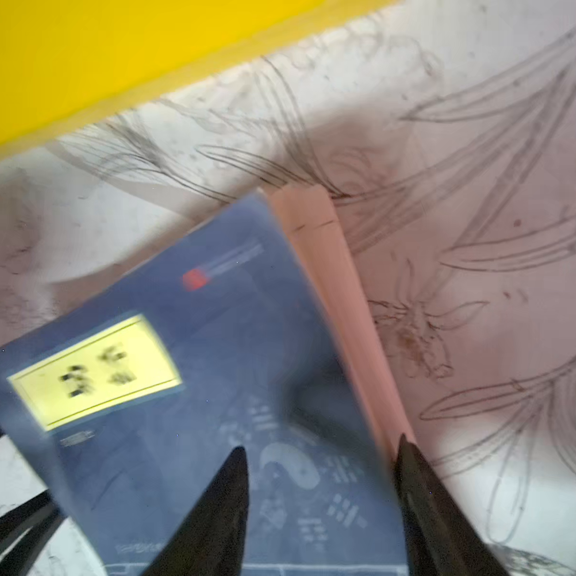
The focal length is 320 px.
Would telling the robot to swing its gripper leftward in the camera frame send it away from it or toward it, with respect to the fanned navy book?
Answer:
toward it
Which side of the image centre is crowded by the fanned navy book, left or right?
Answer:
left
